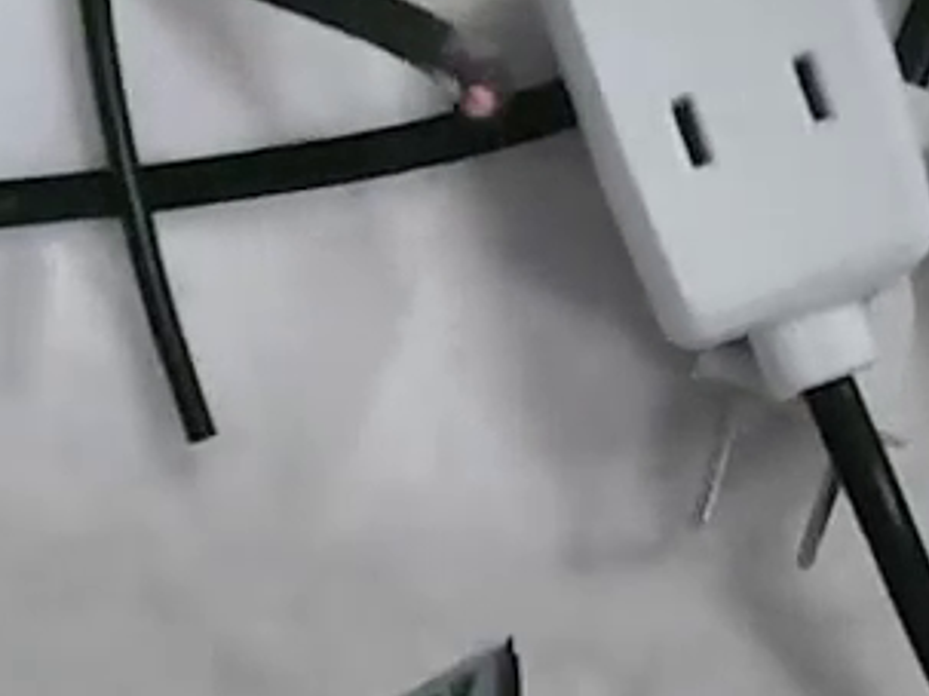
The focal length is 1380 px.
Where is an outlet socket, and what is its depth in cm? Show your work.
Position in the image: (725, 68)
Edges: (576, 119), (879, 9)
Span in pixels = √((879 - 576)² + (119 - 9)²) = 322 px
Physical span ≈ 3.0 cm
Distance = focal length · physical span / span in pixels = 1380 · 3.0 / 322 = 12.9 cm
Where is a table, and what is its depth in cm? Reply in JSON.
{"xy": [22, 623], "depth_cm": 15.7}
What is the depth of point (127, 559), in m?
0.157
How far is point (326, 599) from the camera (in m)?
0.158
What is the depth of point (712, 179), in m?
0.131
